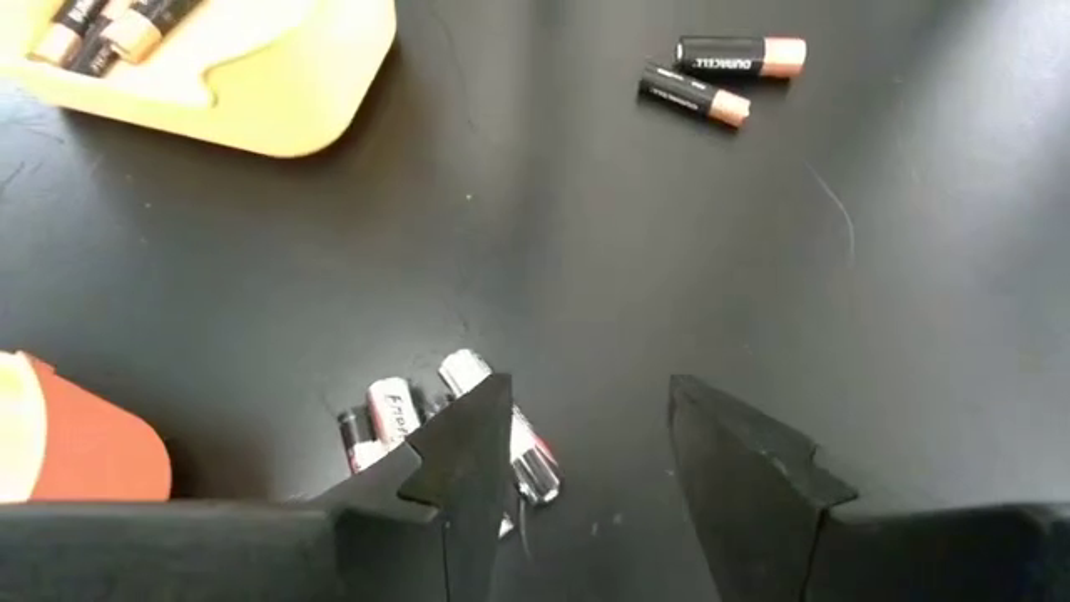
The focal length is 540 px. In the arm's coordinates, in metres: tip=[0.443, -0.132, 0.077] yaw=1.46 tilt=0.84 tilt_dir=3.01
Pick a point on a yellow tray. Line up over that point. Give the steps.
Yellow tray: at (254, 81)
Going straight down, the gripper lands at: (566, 476)
Gap right in the image ≈ -0.102 m
Gap up in the image ≈ 0.110 m
Image right, in the arm's axes = (cos(yaw), sin(yaw)) = (cos(1.46), sin(1.46)) = (0.111, 0.994)
Image up, in the arm's axes = (-sin(yaw), cos(yaw)) = (-0.994, 0.111)
Move = gap right × image right + gap up × image up = -0.102 × (0.111, 0.994) + 0.110 × (-0.994, 0.111) = (-0.121, -0.089) m
New position = tip + move = (0.443, -0.132) + (-0.121, -0.089) = (0.322, -0.221) m
Length of the move = √((-0.121)² + (-0.089)²) = 0.150 m
Lined up before the move (within 0.02 m)? 0.150 ≥ 0.02, so no
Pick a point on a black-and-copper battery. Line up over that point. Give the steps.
Black-and-copper battery: at (711, 56)
Going straight down, the gripper lands at: (566, 476)
Gap right in the image ≈ 0.060 m
Gap up in the image ≈ 0.160 m
Image right, in the arm's axes = (cos(yaw), sin(yaw)) = (cos(1.46), sin(1.46)) = (0.111, 0.994)
Image up, in the arm's axes = (-sin(yaw), cos(yaw)) = (-0.994, 0.111)
Move = gap right × image right + gap up × image up = 0.060 × (0.111, 0.994) + 0.160 × (-0.994, 0.111) = (-0.152, 0.077) m
New position = tip + move = (0.443, -0.132) + (-0.152, 0.077) = (0.291, -0.055) m
Length of the move = √((-0.152)² + 0.077²) = 0.170 m
Lined up before the move (within 0.02 m)? 0.170 ≥ 0.02, so no
